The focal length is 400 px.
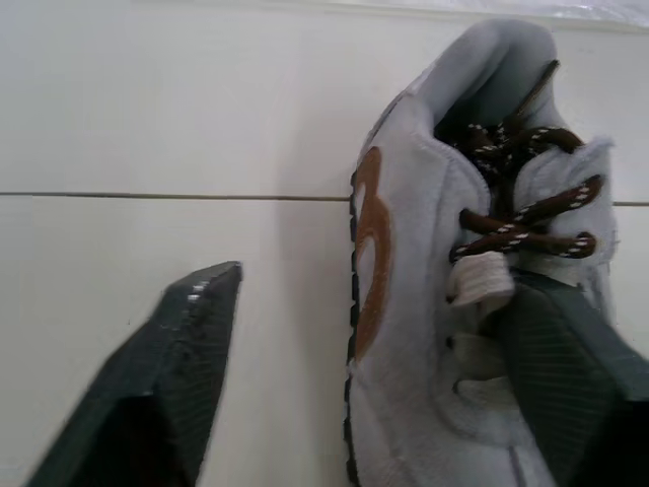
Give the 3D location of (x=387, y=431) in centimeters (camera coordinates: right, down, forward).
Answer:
(1.4, 4.2, 8.9)

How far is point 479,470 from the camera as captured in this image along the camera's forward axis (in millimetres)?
83

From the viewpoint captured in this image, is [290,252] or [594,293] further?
[290,252]

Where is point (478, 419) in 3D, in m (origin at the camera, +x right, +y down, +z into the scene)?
(0.032, 0.038, 0.086)

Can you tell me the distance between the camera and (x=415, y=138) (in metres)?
0.101

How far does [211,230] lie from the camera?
0.459ft

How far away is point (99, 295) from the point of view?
4.84 inches

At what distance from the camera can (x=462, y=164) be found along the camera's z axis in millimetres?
94

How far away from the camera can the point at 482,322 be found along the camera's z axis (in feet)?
0.295

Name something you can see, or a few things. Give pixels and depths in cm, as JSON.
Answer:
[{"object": "grey shoe", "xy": [406, 304], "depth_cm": 8.9}]

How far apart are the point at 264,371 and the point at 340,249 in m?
0.050

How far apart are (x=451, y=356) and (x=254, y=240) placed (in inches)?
3.10

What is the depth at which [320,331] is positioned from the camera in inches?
4.97

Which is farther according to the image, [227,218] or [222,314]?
[227,218]

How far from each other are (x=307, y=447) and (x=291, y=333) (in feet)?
0.107

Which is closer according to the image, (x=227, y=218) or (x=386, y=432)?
(x=386, y=432)

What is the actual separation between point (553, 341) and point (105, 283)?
0.123 meters

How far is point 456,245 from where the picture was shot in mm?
91
